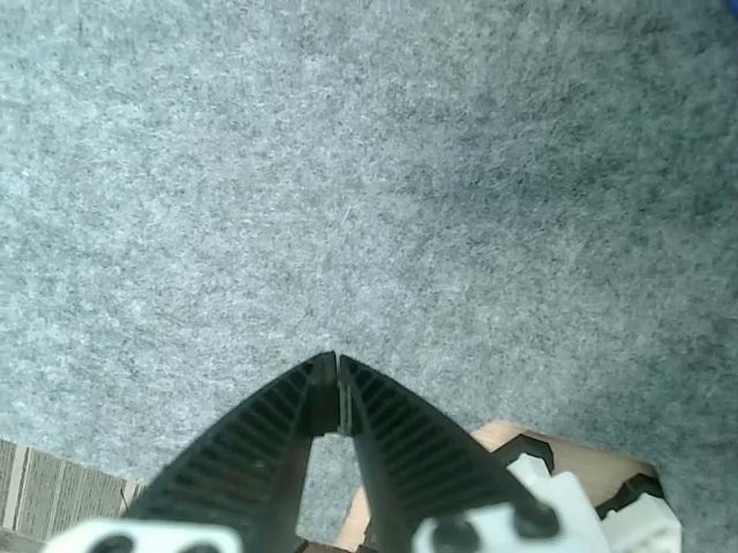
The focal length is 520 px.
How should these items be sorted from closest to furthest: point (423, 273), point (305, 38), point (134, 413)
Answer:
1. point (305, 38)
2. point (423, 273)
3. point (134, 413)

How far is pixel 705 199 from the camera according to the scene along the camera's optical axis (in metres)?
0.18

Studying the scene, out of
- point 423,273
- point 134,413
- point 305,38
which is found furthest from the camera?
point 134,413

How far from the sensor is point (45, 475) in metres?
1.15

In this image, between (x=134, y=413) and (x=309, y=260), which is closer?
(x=309, y=260)

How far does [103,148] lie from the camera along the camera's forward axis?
19.1cm

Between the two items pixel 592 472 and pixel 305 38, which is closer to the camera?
pixel 305 38

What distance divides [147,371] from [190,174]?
86mm

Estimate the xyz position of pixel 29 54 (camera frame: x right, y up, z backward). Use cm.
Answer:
(-11.9, 7.8, -18.2)

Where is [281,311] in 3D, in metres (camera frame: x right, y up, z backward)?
(-0.034, -0.014, -0.207)

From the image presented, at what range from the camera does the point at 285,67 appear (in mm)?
179

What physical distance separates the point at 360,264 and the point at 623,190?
3.85 inches

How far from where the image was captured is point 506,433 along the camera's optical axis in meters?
0.22

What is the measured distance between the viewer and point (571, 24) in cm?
17.0

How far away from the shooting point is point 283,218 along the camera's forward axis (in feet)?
0.64

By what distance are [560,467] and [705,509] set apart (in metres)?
0.06

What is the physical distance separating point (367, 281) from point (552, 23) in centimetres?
10.8

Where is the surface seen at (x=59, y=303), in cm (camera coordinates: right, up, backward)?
(-12.4, -1.1, -21.1)

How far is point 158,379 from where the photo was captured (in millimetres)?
219

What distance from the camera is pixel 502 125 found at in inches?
7.10

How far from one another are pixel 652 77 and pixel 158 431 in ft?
0.77

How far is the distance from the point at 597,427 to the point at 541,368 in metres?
0.04

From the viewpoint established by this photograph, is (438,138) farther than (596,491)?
No
